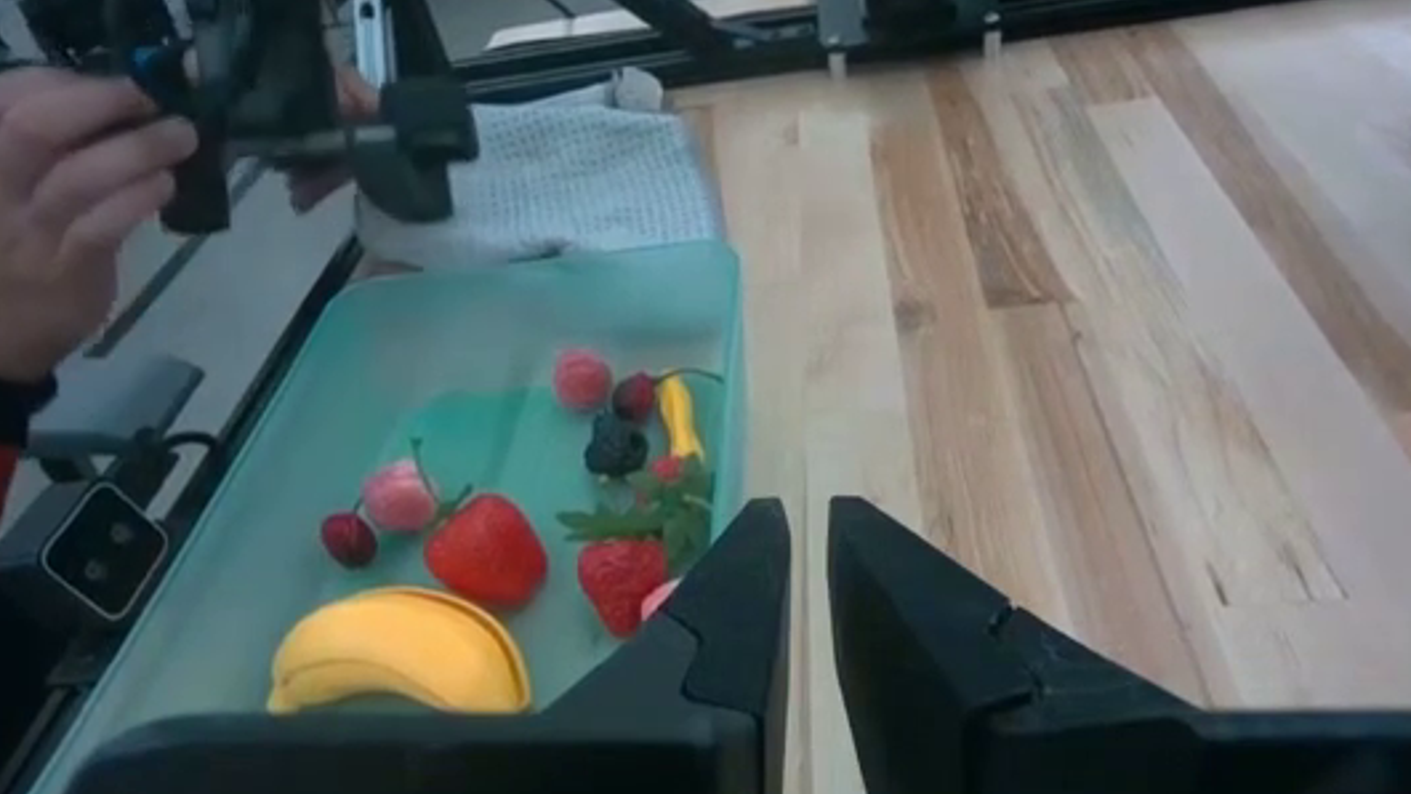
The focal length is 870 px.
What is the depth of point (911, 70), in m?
0.60
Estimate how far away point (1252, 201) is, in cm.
43.8
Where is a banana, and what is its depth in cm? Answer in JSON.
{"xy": [405, 640], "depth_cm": 29.2}
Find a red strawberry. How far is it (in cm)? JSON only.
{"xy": [624, 563], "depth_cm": 25.5}
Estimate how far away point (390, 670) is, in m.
0.28
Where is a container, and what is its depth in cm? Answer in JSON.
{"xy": [429, 353], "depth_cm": 41.7}
